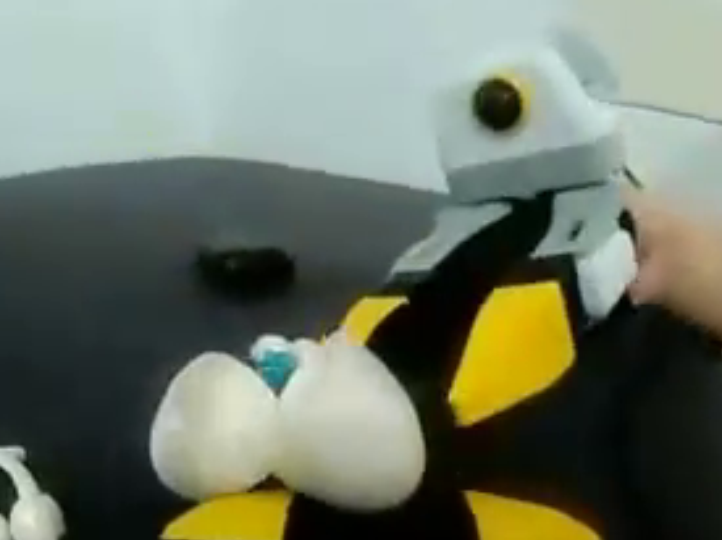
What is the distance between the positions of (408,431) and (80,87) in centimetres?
67.7

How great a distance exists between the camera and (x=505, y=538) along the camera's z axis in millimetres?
85

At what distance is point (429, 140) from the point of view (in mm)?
711

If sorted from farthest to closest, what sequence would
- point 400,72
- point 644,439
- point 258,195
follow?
point 400,72
point 258,195
point 644,439

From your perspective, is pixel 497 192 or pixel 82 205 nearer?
pixel 497 192

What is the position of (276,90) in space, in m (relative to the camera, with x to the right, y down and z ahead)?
(-0.126, -0.263, 0.784)

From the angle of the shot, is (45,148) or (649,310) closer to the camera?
(649,310)

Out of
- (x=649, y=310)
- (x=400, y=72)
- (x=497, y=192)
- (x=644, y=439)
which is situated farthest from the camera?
(x=400, y=72)

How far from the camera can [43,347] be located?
0.20m

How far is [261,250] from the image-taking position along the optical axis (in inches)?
12.13

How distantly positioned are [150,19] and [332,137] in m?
0.31

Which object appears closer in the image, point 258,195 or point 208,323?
point 208,323

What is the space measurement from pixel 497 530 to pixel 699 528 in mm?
95

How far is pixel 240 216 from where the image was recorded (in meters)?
0.47

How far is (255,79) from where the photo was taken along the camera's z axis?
793 millimetres

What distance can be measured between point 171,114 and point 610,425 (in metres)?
0.73

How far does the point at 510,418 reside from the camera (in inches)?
7.73

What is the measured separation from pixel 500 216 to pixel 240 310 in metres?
0.13

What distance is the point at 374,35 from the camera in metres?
0.70

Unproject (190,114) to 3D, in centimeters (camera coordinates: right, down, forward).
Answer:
(-25.9, -23.2, 78.7)

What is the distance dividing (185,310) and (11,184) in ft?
1.30

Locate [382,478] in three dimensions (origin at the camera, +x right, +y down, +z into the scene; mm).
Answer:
(4, 40, 101)

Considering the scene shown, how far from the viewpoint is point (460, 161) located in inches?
9.44
